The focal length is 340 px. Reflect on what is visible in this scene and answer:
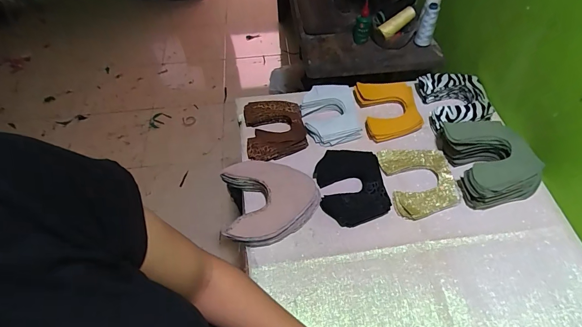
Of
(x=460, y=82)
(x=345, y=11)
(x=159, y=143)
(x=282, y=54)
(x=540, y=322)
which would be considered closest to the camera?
(x=540, y=322)

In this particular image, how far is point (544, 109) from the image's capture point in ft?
2.183

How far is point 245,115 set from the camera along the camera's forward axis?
795 millimetres

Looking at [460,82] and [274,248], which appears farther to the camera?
[460,82]

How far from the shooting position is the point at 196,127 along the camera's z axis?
1885mm

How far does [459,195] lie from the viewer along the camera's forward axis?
0.659 m

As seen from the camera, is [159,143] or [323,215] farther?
[159,143]

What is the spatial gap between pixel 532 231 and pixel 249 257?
20.50 inches

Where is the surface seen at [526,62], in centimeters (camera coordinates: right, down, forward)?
(51.1, -21.9, 72.9)

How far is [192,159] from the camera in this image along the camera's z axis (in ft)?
5.593

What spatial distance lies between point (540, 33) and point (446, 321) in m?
0.602

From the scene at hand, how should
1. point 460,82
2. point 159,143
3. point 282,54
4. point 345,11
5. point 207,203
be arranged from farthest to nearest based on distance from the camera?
1. point 282,54
2. point 159,143
3. point 207,203
4. point 345,11
5. point 460,82

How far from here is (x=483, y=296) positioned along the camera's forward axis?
1.820ft

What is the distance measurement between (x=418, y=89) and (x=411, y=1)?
351 mm

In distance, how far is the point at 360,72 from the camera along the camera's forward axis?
0.924m

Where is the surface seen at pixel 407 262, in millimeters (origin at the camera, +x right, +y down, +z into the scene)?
(205, 175, 588)

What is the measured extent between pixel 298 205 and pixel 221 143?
3.933 ft

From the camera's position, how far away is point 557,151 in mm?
633

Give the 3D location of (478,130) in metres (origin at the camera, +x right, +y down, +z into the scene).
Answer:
(0.384, -0.068, 0.685)

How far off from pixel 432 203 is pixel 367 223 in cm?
13.6

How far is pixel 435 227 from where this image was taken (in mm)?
629

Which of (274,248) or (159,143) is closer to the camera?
(274,248)

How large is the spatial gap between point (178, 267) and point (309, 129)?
494 millimetres
